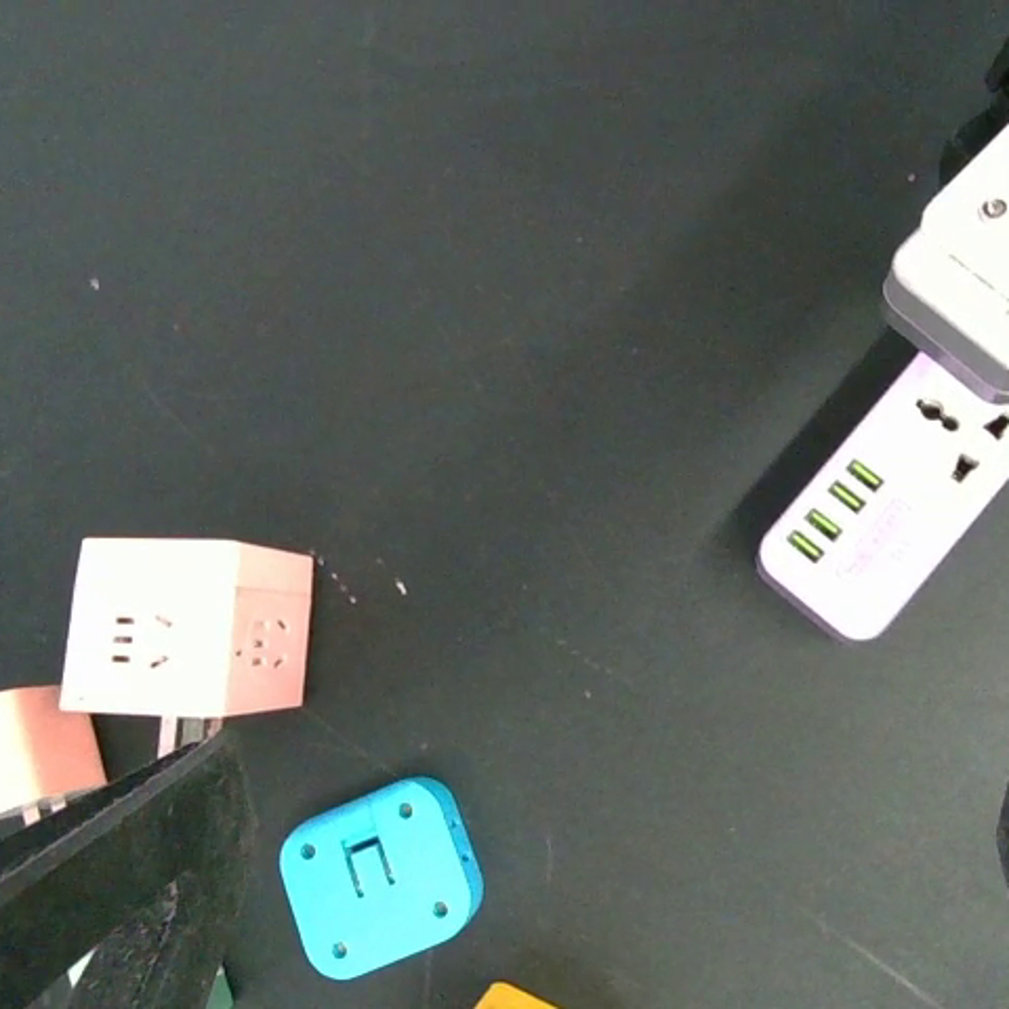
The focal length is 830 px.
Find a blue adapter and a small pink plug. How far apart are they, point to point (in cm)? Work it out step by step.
Blue adapter: at (379, 873), depth ≈ 29.2 cm
Small pink plug: at (11, 753), depth ≈ 29.2 cm
Difference in the image plane ≈ 13.9 cm
Depth difference = 29.2 - 29.2 = 0.0 cm
Distance = √(difference in the image plane² + depth difference²) = √(13.9² + 0.0²) = 13.9 cm
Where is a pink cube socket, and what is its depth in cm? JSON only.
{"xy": [183, 627], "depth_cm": 27.1}
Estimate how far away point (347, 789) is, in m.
0.315
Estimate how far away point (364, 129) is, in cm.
35.9
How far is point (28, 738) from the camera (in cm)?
29.5
